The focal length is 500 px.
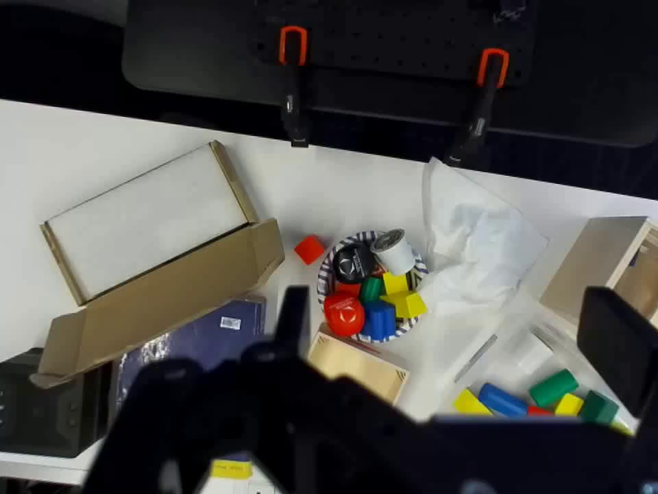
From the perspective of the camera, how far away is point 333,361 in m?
0.692

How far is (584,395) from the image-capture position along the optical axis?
26.97 inches

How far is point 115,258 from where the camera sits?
0.698 m

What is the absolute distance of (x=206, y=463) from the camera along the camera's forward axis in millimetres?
111

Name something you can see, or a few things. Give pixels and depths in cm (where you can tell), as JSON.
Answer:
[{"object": "small wooden tray", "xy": [358, 368]}, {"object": "crumpled white bag", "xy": [475, 239], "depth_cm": 67.0}]

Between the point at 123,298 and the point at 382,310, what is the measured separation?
33.2 cm

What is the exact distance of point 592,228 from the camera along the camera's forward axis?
2.157ft

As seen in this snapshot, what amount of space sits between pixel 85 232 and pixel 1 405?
0.242 m

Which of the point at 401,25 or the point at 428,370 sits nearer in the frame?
the point at 401,25

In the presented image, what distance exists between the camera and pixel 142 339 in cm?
55.1

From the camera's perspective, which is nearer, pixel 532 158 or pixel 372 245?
pixel 372 245

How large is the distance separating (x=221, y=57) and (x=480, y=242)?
0.399m

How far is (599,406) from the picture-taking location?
655 mm

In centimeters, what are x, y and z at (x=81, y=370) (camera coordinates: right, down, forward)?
(-27.2, 13.6, 56.5)

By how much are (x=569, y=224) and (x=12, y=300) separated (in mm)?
782

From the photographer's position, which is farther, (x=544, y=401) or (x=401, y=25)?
(x=544, y=401)

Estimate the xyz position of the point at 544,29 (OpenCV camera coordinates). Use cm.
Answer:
(23.7, -23.9, 54.5)

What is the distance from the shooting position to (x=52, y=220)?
0.703 m
